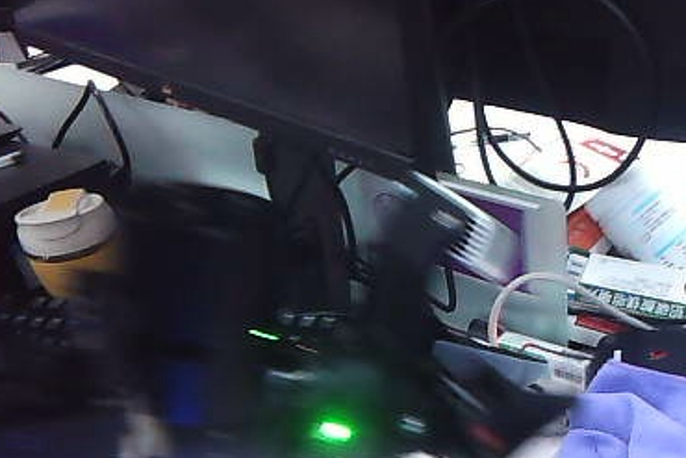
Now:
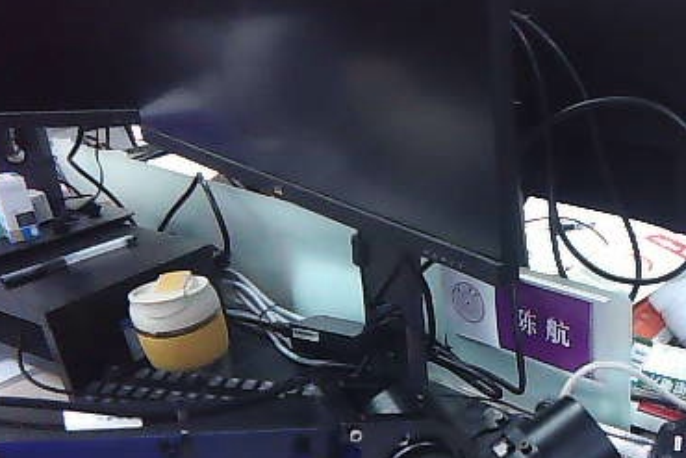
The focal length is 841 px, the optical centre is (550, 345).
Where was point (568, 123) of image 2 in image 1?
[491, 13]
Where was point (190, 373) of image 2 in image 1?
[87, 300]
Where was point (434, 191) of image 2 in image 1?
[336, 80]
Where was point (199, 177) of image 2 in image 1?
[90, 86]
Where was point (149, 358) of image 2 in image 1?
[44, 286]
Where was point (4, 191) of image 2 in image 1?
out of view
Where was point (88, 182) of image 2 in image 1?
out of view
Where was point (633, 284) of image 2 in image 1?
[567, 191]
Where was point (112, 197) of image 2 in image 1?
out of view
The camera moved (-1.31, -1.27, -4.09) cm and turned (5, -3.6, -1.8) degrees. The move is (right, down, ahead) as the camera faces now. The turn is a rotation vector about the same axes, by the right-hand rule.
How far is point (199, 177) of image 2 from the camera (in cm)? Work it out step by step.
In image 1: (90, 86)
Lens distortion: small
Without the rotation = (90, 86) rotated by (-5, 3.6, 1.8) degrees = (173, 158)
Shift in x = 173 − 199 = -26 px
Pixels from centre = 173 − 550 = -377 px
Depth = (focal length × move right − pixels from centre × move ahead) ÷ shift = (841 × (-1.31) − (-377) × (-4.09)) ÷ (-26) = (-1101.71 − 1541.93) ÷ (-26) = -2643.64 ÷ (-26) = 101.7 cm
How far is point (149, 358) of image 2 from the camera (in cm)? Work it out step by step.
In image 1: (44, 286)
Lens distortion: small
Without the rotation = (44, 286) rotated by (-5, 3.6, 1.8) degrees = (116, 346)
Shift in x = 116 − 149 = -33 px
Pixels from centre = 116 − 550 = -434 px
Depth = (focal length × move right − pixels from centre × move ahead) ÷ shift = (841 × (-1.31) − (-434) × (-4.09)) ÷ (-33) = (-1101.71 − 1775.06) ÷ (-33) = -2876.77 ÷ (-33) = 87.2 cm
